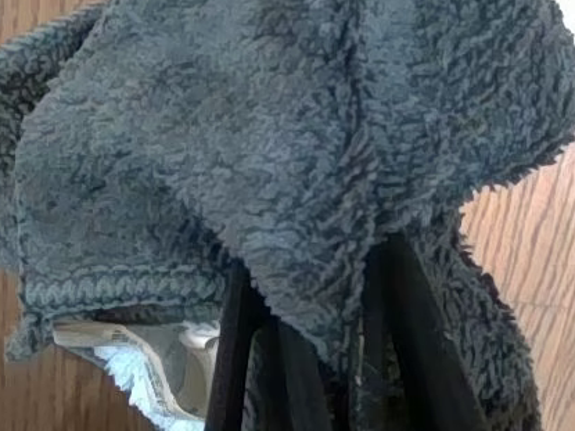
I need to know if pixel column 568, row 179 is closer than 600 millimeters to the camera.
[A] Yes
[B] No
A
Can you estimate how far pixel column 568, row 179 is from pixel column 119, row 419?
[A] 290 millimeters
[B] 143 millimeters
A
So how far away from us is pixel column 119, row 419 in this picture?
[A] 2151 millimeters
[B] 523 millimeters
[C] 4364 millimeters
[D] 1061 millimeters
B
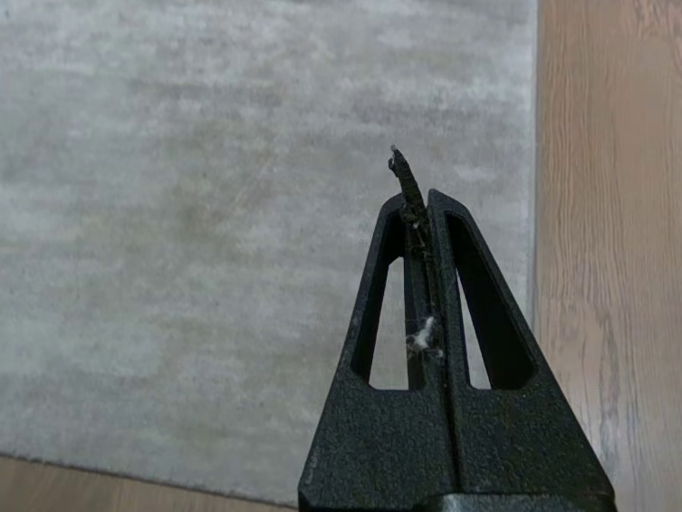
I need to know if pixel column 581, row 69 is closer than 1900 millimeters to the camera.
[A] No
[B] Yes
B
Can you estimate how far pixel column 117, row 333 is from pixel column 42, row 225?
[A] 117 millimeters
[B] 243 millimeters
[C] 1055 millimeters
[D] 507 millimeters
B
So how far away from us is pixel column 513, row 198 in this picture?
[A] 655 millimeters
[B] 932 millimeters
B
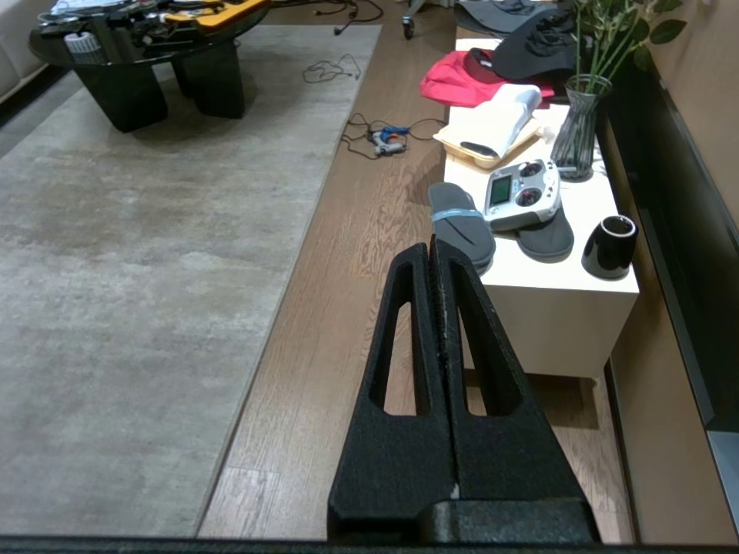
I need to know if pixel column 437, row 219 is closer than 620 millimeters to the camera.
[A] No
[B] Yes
A
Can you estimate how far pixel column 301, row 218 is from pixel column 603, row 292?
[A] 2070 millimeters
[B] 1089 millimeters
B
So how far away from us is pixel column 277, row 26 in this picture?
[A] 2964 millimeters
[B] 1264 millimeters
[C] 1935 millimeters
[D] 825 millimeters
A
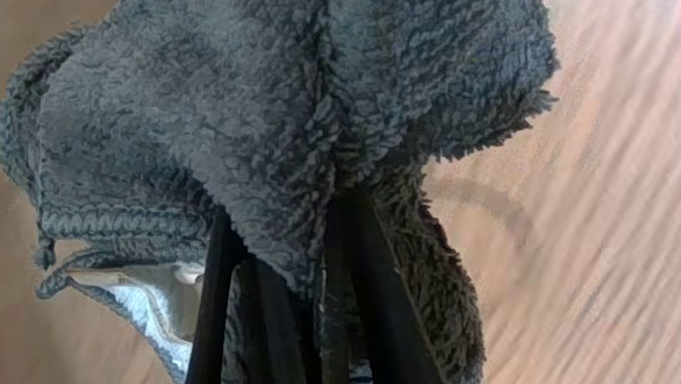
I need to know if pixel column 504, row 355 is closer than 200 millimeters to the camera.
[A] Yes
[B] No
B
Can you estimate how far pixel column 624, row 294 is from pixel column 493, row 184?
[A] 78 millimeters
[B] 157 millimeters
A
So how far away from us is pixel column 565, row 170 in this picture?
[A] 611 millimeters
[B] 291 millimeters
B
